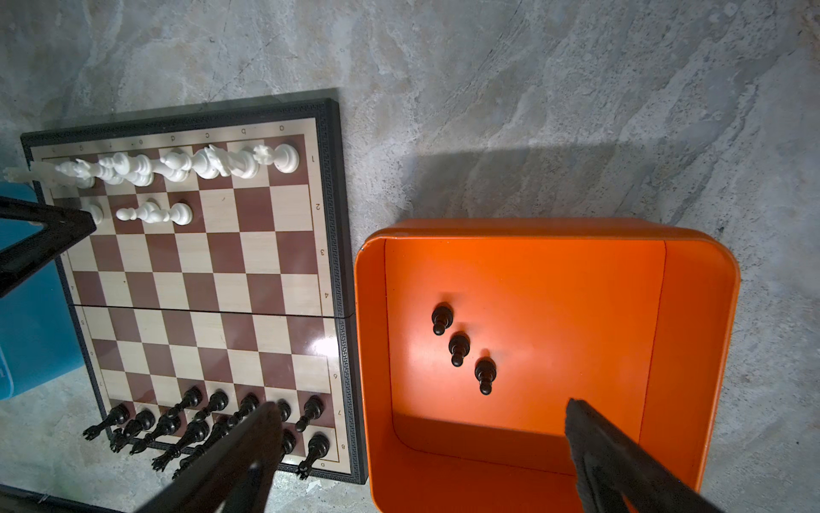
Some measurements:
If the two vertical halves of the frame changed places, would the black pawn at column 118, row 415 be found to the right of the centre line?
yes
To grab the board at column 215, row 303, should the gripper move toward the right or left side of the image?
left
Which edge of the photo, left or right, is the board at column 215, row 303 nearer to?
left
